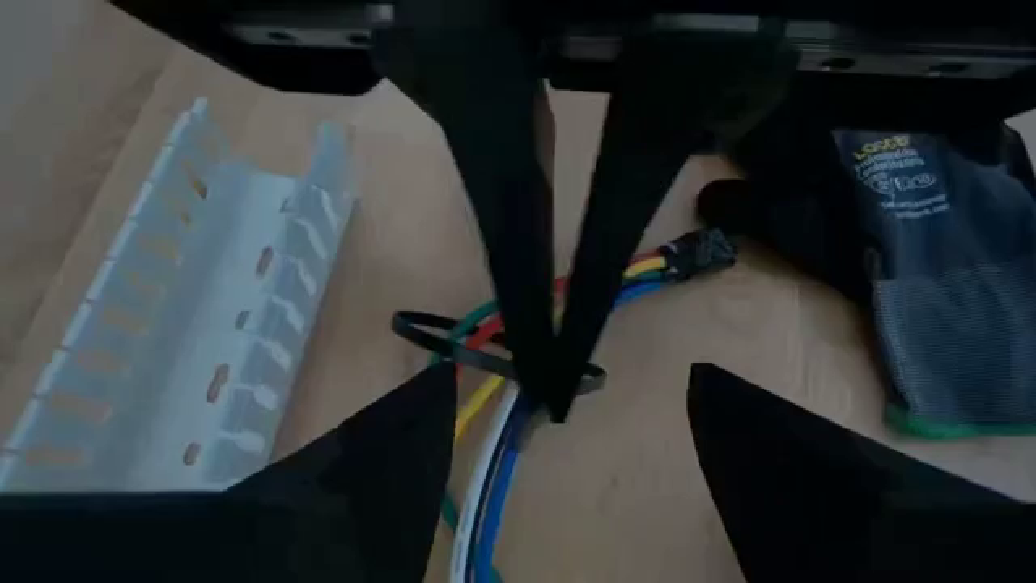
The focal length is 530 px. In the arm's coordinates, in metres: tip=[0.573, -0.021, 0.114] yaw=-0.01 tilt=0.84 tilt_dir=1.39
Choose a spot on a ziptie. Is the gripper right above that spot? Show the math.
Ziptie: at (433, 339)
Where the gripper would land: (562, 395)
Offset right in the image ≈ -0.029 m
Offset up in the image ≈ 0.043 m
Image right, in the arm's axes = (cos(yaw), sin(yaw)) = (cos(-0.01), sin(-0.01)) = (1.000, -0.010)
Image up, in the arm's axes = (-sin(yaw), cos(yaw)) = (0.010, 1.000)
Move = offset right * image right + offset up * image up = -0.029 * (1.000, -0.010) + 0.043 * (0.010, 1.000) = (-0.029, 0.043) m
New position = tip + move = (0.573, -0.021) + (-0.029, 0.043) = (0.544, 0.022) m
Distance to move = sqrt((-0.029)^2 + 0.043^2) = 0.052 m
Lined up (within 0.02 m)? 0.052 >= 0.02, so no
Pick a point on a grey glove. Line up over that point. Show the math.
Grey glove: at (938, 308)
Where the gripper would land: (562, 395)
Offset right in the image ≈ 0.187 m
Offset up in the image ≈ 0.065 m
Image right, in the arm's axes = (cos(yaw), sin(yaw)) = (cos(-0.01), sin(-0.01)) = (1.000, -0.010)
Image up, in the arm's axes = (-sin(yaw), cos(yaw)) = (0.010, 1.000)
Move = offset right * image right + offset up * image up = 0.187 * (1.000, -0.010) + 0.065 * (0.010, 1.000) = (0.188, 0.063) m
New position = tip + move = (0.573, -0.021) + (0.188, 0.063) = (0.761, 0.042) m
Distance to move = sqrt(0.188^2 + 0.063^2) = 0.198 m
Lined up before the move (within 0.02 m)? 0.198 >= 0.02, so no
